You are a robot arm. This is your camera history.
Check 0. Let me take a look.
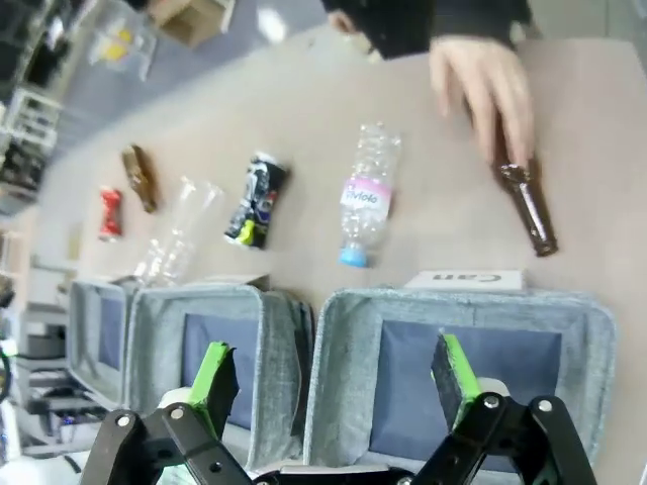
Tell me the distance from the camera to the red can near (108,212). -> 28.5 inches
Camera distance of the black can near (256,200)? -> 19.4 inches
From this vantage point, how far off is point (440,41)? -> 12.4 inches
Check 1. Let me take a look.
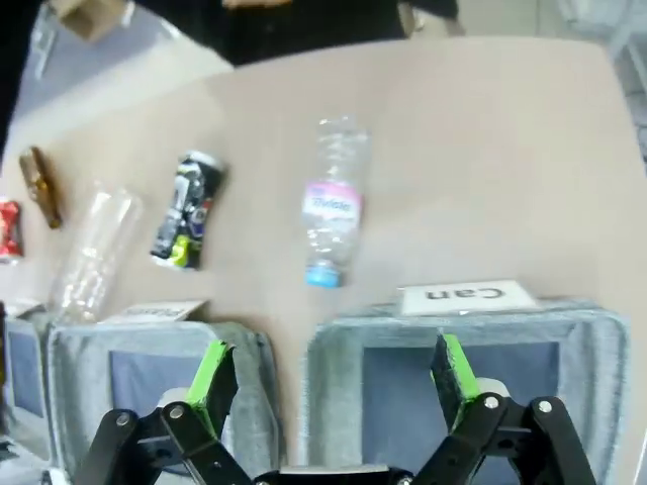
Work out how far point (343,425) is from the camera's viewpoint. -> 13.5 inches
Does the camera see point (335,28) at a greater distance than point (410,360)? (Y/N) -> Y
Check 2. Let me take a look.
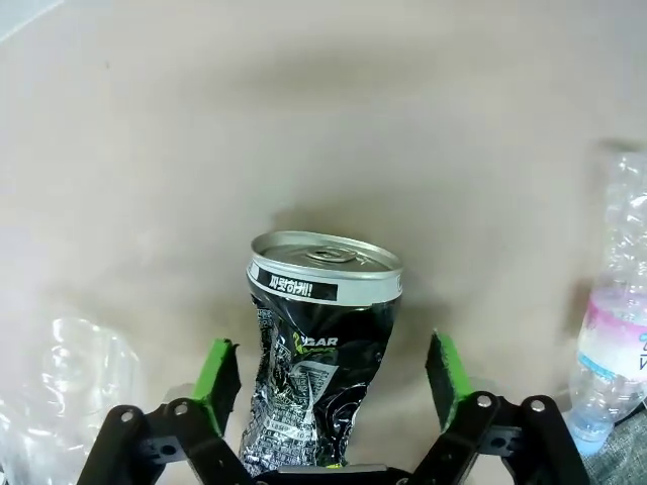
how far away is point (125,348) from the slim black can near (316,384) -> 4.4 inches
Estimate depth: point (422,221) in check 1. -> 14.1 inches
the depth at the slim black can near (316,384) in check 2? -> 4.8 inches
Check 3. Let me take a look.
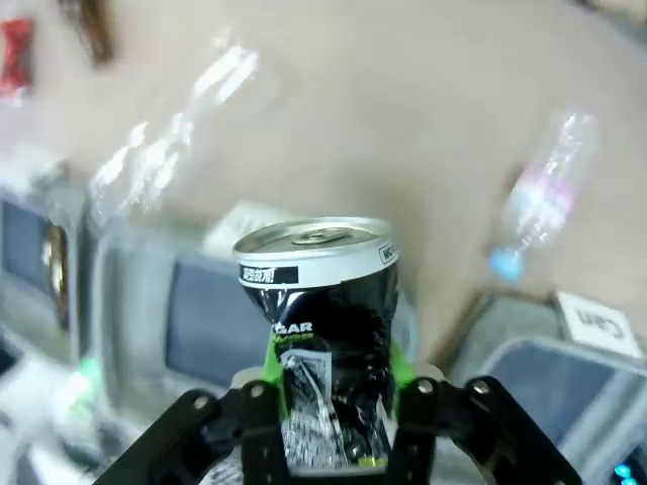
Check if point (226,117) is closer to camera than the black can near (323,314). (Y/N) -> N
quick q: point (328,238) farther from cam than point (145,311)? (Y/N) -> N
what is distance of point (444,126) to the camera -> 11.8 inches
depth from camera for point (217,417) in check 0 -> 4.2 inches
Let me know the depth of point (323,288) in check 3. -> 4.5 inches
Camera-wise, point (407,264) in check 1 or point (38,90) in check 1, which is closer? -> Point (407,264) in check 1
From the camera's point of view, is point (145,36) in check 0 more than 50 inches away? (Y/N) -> Y
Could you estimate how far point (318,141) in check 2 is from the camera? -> 5.6 inches
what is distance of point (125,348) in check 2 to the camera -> 6.6 inches
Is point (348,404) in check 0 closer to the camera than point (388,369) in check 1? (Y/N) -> N
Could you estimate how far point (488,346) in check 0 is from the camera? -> 13.7 inches
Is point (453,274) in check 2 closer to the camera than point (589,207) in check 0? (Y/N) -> Y
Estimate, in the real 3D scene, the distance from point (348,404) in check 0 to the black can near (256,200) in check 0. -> 11.4 inches
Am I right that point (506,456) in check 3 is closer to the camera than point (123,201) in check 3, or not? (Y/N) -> Y
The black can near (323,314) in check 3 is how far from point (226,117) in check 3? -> 10.6 inches
